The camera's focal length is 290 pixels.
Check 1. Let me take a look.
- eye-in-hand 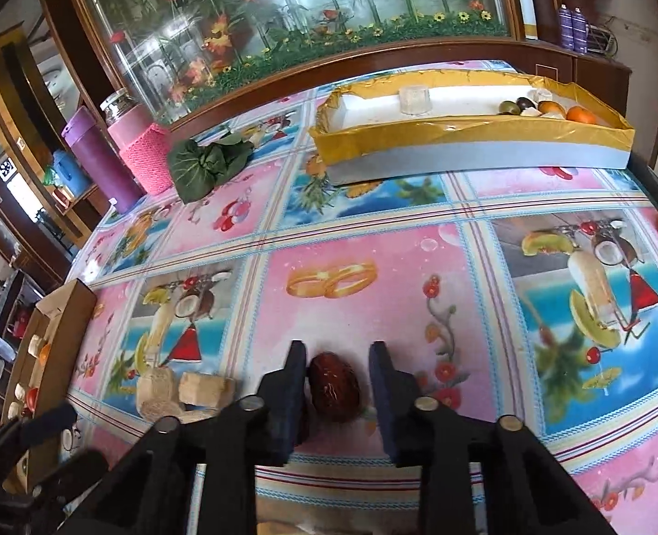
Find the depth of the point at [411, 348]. about 4.9 inches
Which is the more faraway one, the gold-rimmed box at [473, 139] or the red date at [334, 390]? the gold-rimmed box
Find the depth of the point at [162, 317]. about 7.6 inches
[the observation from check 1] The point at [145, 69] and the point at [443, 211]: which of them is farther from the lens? the point at [145, 69]
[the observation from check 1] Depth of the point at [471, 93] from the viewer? about 10.5 inches
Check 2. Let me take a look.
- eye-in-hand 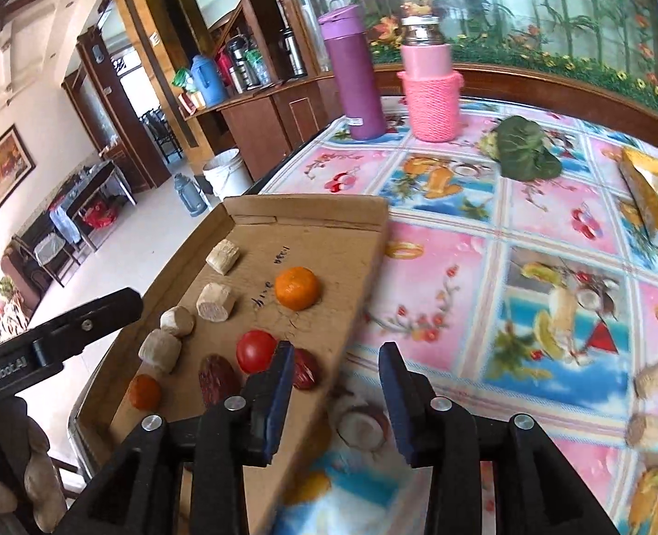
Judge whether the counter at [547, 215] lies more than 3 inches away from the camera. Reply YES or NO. YES
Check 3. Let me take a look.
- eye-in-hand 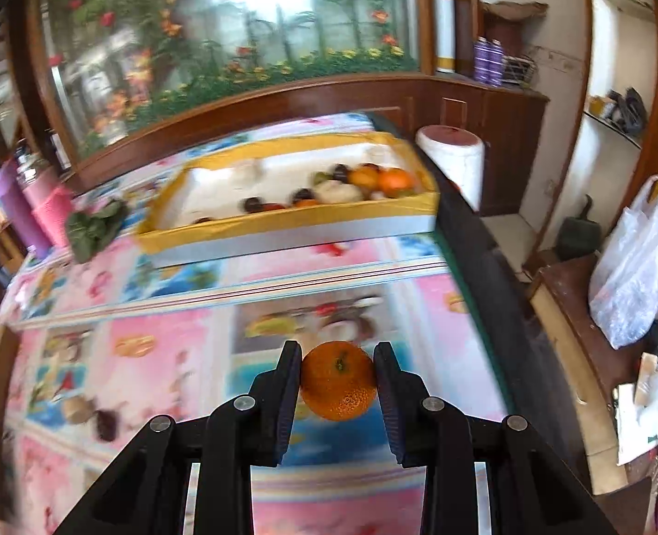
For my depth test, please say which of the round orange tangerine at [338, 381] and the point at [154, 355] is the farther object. the point at [154, 355]
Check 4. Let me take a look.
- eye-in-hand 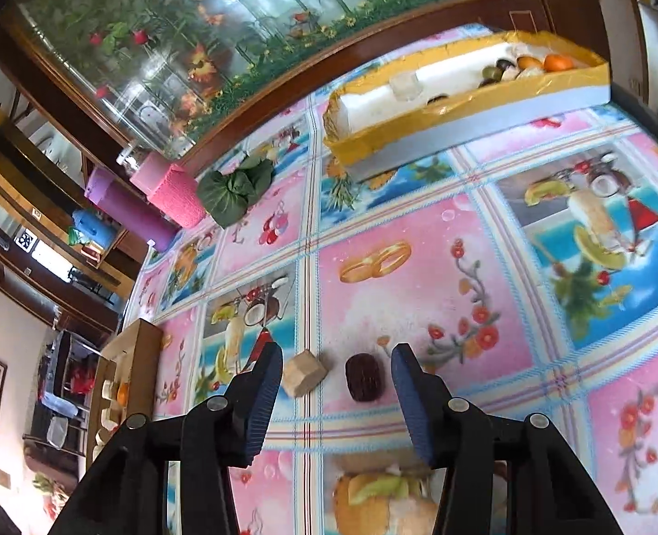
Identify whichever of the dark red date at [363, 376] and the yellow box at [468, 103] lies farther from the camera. the yellow box
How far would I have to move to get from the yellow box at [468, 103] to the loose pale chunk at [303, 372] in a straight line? about 8.7 inches
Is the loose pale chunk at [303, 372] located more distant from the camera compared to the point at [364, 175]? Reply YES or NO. NO
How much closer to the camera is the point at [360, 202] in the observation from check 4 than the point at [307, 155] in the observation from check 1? 1.8 inches
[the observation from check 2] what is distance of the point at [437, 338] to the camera about 7.0 inches
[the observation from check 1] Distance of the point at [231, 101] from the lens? about 40.5 inches
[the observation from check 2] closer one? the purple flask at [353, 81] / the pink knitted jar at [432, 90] the pink knitted jar
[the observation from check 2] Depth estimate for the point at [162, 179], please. about 123.1 inches
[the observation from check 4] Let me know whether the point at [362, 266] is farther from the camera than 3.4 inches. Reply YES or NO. YES
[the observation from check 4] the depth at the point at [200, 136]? about 47.0 inches
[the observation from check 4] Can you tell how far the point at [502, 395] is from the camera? about 4.2 inches
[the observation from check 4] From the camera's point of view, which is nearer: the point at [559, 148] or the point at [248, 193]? the point at [559, 148]
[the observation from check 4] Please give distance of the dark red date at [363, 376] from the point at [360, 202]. about 5.9 inches
